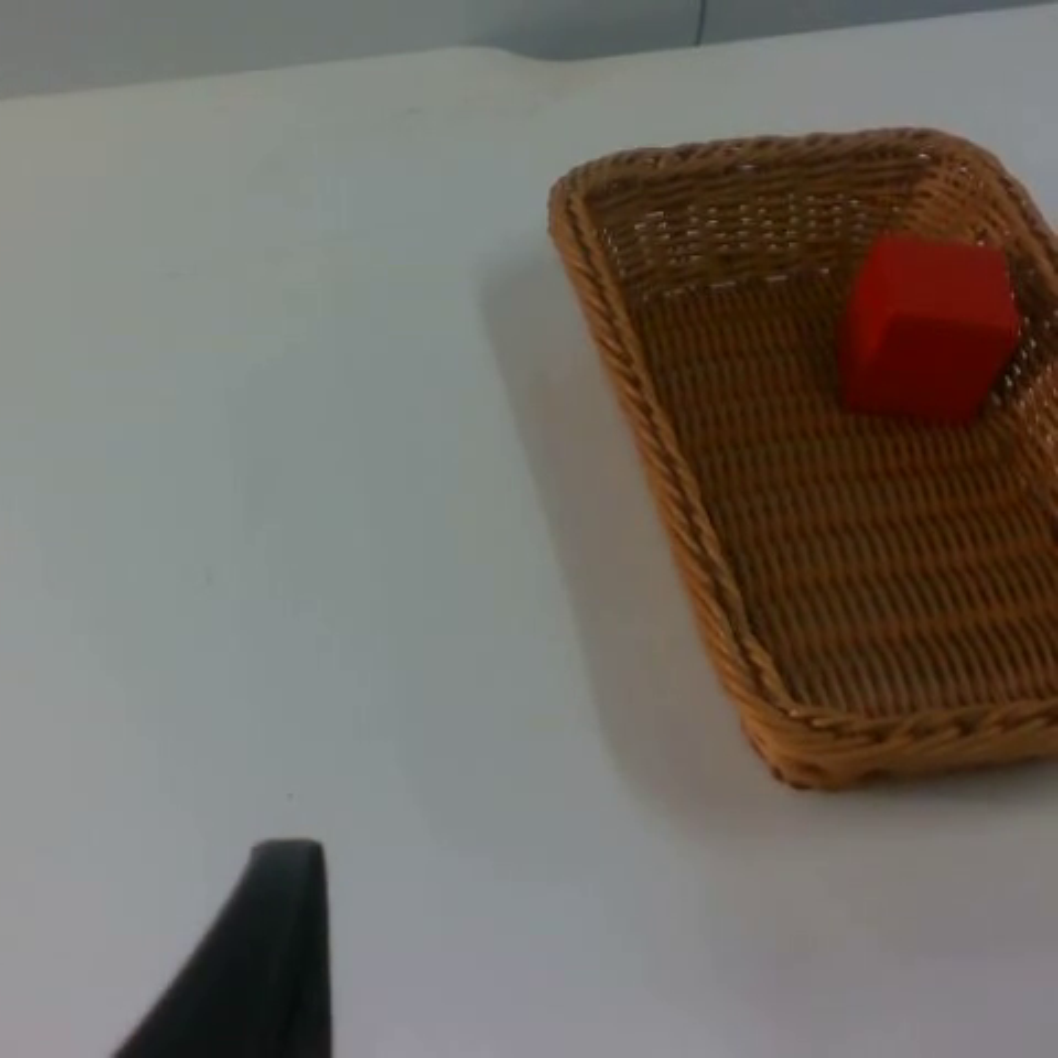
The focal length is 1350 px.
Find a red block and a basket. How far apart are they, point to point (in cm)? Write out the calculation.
Red block: at (929, 340), depth ≈ 52.2 cm
Basket: at (869, 560), depth ≈ 50.7 cm
Difference across the image ≈ 8.9 cm
Depth difference = 52.2 − 50.7 = 1.5 cm
Straight-line distance = √(difference across the image² + depth difference²) = √(8.9² + 1.5²) = 9.0 cm
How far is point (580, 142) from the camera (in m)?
0.717
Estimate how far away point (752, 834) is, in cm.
44.7
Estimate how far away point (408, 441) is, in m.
0.574
